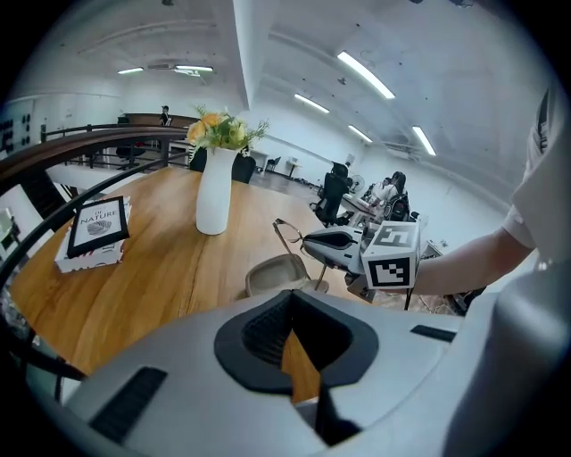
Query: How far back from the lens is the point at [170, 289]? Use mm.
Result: I'd estimate 196 millimetres.
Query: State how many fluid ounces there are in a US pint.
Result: There are 16 US fluid ounces in a US pint.
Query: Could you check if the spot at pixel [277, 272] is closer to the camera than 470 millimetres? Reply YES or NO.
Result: YES
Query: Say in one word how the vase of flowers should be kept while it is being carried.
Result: Upright
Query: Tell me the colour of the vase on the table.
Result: The vase is white.
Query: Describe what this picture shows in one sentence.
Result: A wide-angle view over a gripper shows a wooden table with a vase of flowers and a book on it, with another gripper device bearing a black-and-white marker cube beside a person's arm, in a bright office-like room with people seated in the background.
